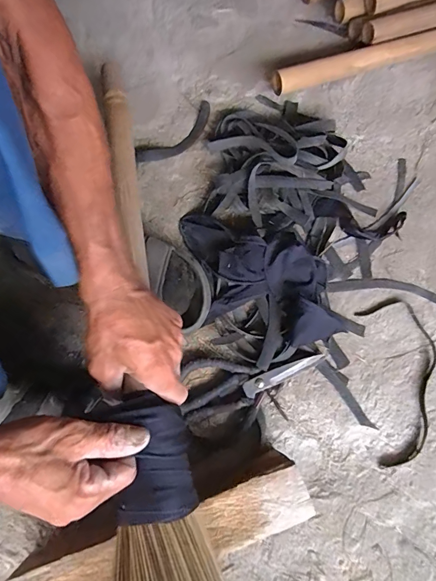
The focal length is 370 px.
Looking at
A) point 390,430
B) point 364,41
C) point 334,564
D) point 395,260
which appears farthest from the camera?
point 364,41

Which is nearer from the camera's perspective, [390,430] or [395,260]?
[390,430]

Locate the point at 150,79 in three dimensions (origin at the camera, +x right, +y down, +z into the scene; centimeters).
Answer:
(-11.9, -37.1, 63.5)

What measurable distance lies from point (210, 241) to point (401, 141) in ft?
1.216

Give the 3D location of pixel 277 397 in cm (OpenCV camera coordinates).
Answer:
(7.6, 13.8, 49.4)

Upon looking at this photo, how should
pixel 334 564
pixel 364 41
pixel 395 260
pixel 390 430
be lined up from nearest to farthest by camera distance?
pixel 334 564 → pixel 390 430 → pixel 395 260 → pixel 364 41

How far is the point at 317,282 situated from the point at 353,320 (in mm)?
76

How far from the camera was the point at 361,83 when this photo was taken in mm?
631

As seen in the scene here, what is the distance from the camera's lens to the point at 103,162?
0.332 m

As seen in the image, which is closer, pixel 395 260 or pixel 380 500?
pixel 380 500

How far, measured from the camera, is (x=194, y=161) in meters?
0.595

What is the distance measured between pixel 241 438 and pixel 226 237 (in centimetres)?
26.5

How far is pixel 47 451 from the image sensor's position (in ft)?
0.919

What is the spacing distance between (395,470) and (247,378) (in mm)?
212

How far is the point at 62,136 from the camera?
0.304 metres

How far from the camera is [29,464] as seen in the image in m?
0.271

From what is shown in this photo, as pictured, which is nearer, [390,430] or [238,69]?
[390,430]

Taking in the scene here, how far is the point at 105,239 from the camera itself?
1.082 feet

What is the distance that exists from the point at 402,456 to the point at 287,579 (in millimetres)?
198

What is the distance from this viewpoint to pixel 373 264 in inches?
21.70

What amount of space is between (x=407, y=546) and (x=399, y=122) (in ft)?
1.998

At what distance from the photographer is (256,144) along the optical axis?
56.3cm

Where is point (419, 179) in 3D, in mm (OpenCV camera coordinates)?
(323, -181, 598)
